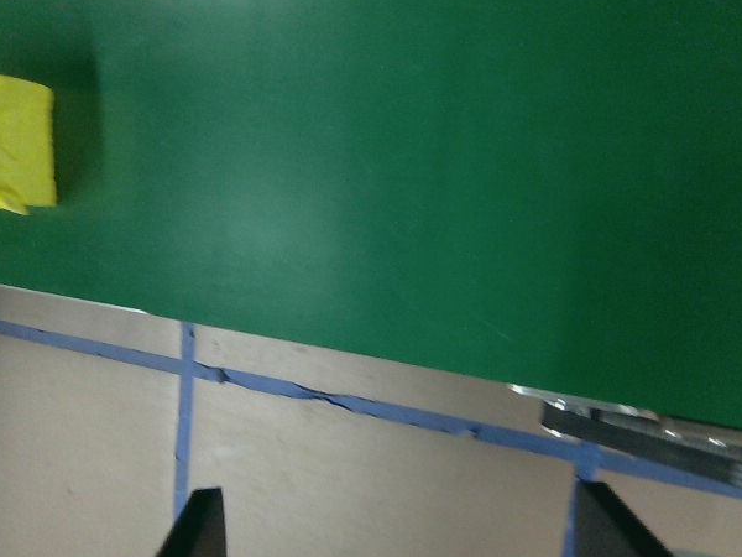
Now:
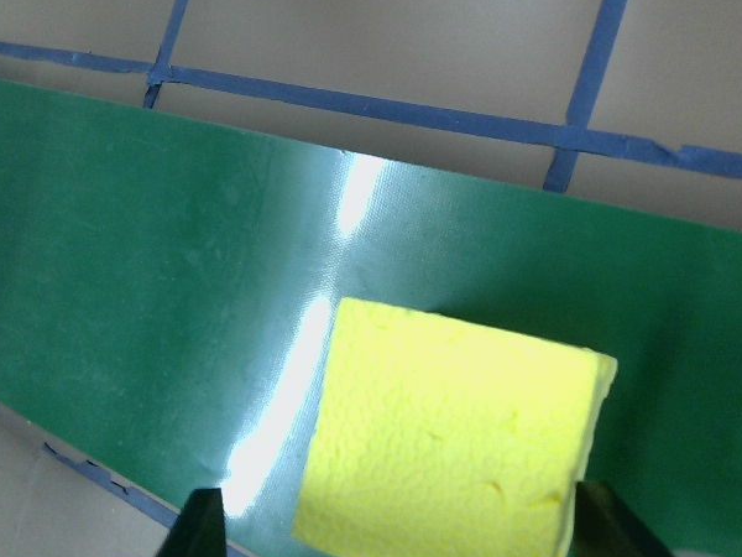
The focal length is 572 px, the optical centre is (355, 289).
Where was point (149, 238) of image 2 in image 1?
out of view
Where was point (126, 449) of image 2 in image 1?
out of view
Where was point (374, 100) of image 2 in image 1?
out of view
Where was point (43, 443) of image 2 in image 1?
out of view
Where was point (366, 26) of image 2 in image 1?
out of view
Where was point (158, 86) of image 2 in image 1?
out of view
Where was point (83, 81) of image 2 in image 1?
out of view
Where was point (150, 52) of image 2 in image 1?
out of view
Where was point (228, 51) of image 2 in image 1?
out of view
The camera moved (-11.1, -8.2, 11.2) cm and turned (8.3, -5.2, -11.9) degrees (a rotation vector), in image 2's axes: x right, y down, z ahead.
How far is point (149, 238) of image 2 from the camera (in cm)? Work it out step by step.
Match in image 1: out of view, so can't triangulate
Depth by eye: about 24.2 cm
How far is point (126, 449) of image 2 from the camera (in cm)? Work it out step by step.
Match in image 1: out of view, so can't triangulate
Depth by eye: about 23.3 cm
